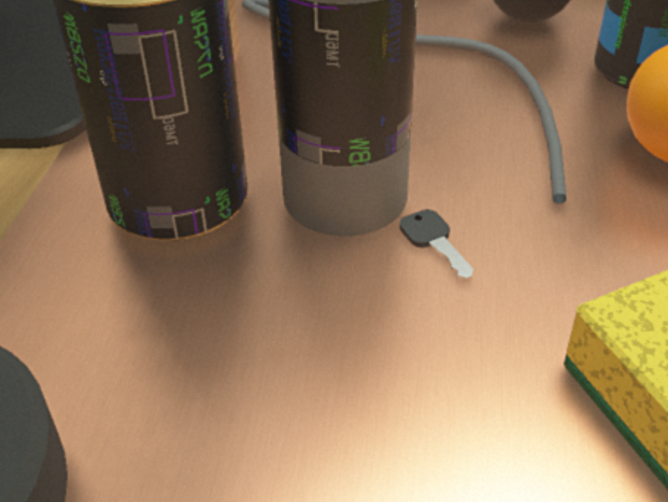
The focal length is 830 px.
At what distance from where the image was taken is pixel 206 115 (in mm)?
339

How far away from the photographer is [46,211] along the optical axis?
0.40 metres

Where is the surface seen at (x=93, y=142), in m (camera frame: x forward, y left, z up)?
(0.352, 0.101, 0.046)

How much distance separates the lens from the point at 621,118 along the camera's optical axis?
0.44 metres

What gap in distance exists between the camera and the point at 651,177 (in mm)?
406

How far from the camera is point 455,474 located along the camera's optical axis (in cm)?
29.1

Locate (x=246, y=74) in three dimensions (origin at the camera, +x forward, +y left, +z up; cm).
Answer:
(48.1, 5.1, 10.3)

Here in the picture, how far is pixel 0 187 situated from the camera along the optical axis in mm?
410

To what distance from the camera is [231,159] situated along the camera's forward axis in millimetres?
366

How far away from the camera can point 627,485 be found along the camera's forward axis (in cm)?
28.6

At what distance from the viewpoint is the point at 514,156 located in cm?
42.0

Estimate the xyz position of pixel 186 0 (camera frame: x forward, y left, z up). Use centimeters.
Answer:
(30.3, 5.4, 9.1)
